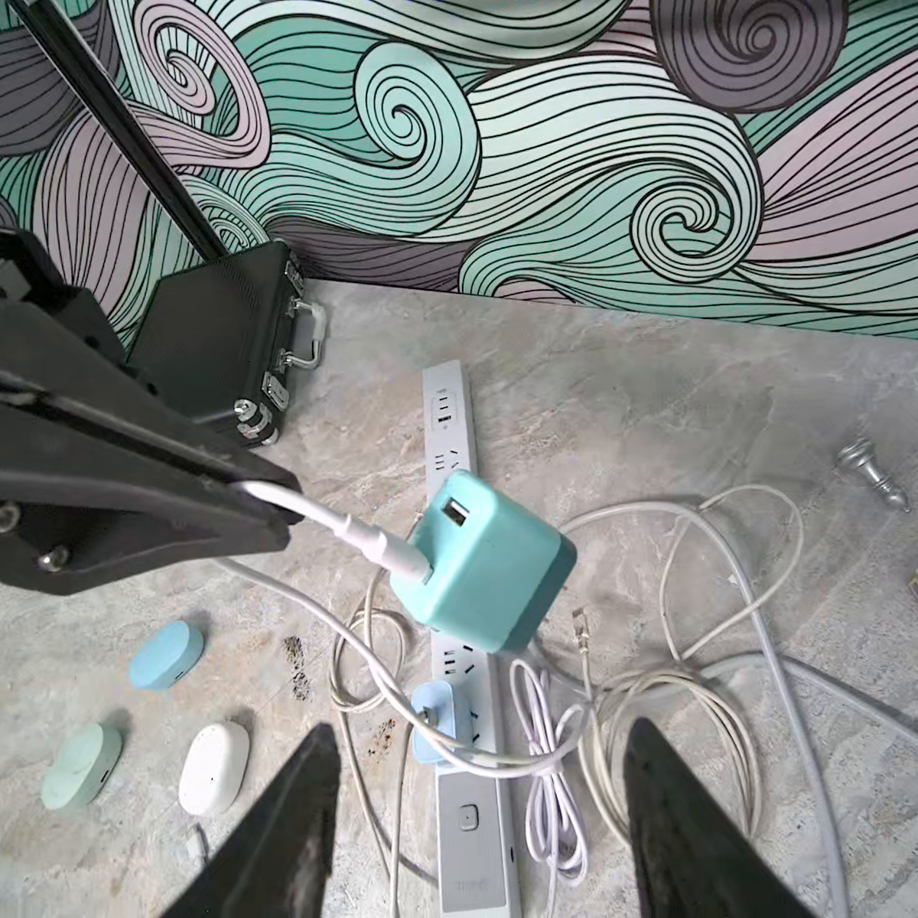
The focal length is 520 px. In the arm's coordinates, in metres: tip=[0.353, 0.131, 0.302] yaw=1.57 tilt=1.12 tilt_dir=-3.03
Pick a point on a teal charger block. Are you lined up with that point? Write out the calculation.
Teal charger block: pixel (484, 564)
Where the gripper would land, going straight down: (577, 833)
Offset right in the picture ≈ -0.002 m
Offset up in the picture ≈ 0.046 m
Picture right, in the arm's axes = (cos(yaw), sin(yaw)) = (cos(1.57), sin(1.57)) = (0.001, 1.000)
Picture up, in the arm's axes = (-sin(yaw), cos(yaw)) = (-1.000, 0.001)
Move = offset right × picture right + offset up × picture up = -0.002 × (0.001, 1.000) + 0.046 × (-1.000, 0.001) = (-0.046, -0.002) m
New position = tip + move = (0.353, 0.131) + (-0.046, -0.002) = (0.307, 0.129) m
Distance to move = √((-0.046)² + (-0.002)²) = 0.046 m
Lined up (within 0.02 m)? 0.046 ≥ 0.02, so no
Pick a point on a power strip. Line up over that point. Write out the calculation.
Power strip: pixel (468, 835)
Where the gripper would land, going straight down: (577, 833)
Offset right in the picture ≈ -0.064 m
Offset up in the picture ≈ -0.002 m
Picture right, in the arm's axes = (cos(yaw), sin(yaw)) = (cos(1.57), sin(1.57)) = (0.001, 1.000)
Picture up, in the arm's axes = (-sin(yaw), cos(yaw)) = (-1.000, 0.001)
Move = offset right × picture right + offset up × picture up = -0.064 × (0.001, 1.000) + (-0.002) × (-1.000, 0.001) = (0.002, -0.064) m
New position = tip + move = (0.353, 0.131) + (0.002, -0.064) = (0.355, 0.067) m
Distance to move = √(0.002² + (-0.064)²) = 0.064 m
Lined up before moving (within 0.02 m)? 0.064 ≥ 0.02, so no
